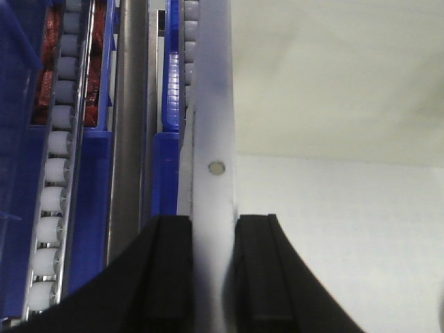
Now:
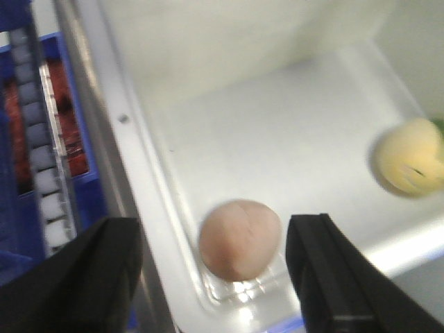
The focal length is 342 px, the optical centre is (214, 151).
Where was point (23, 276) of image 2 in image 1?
on the gripper
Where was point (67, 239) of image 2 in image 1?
[60, 212]
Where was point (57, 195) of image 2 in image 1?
[64, 165]
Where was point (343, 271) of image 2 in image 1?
on the gripper
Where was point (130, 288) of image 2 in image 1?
on the gripper
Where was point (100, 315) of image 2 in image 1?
on the gripper
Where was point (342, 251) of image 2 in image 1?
on the gripper
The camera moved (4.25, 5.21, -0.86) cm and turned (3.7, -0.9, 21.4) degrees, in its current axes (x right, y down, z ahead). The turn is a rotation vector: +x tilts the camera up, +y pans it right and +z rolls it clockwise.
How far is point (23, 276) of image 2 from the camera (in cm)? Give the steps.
In image 1: it moves with the camera, so can't triangulate
Estimated depth ≈ 7.8 cm
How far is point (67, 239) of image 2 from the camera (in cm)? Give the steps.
In image 1: (60, 212)
Lens distortion: small
With the camera's turn undone = (60, 212) rotated by (-3.7, 0.9, -21.4) degrees = (101, 286)
Shift in y = 286 − 239 = 47 px
Pixels from centre = 286 − 151 = 135 px
Depth = (focal length × move down − pixels from centre × move ahead) ÷ shift = (342 × 5.21 − 135 × (-0.86)) ÷ 47 = (1781.82 − (-116.1)) ÷ 47 = 1897.92 ÷ 47 = 40.4 cm
